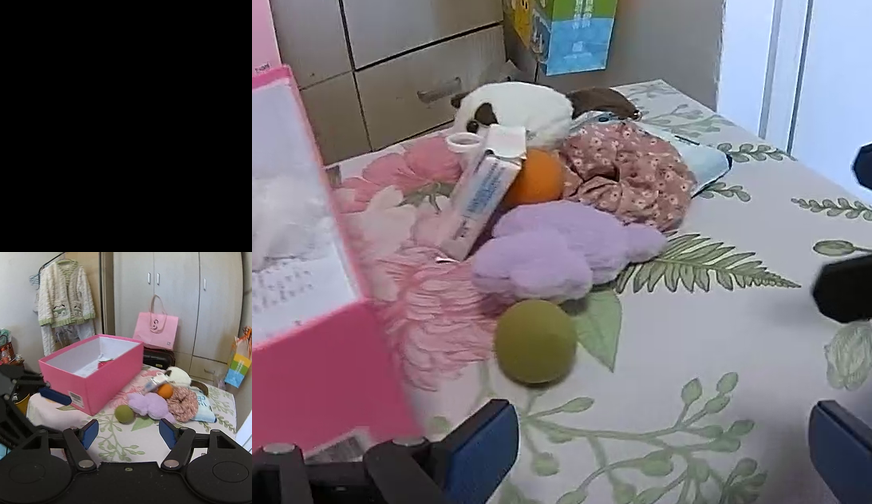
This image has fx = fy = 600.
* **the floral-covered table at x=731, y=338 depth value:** 0.305 m
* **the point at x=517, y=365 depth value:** 0.276 m
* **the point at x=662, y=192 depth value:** 0.374 m
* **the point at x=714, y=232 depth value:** 0.377 m
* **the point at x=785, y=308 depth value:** 0.319 m
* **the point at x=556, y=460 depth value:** 0.253 m
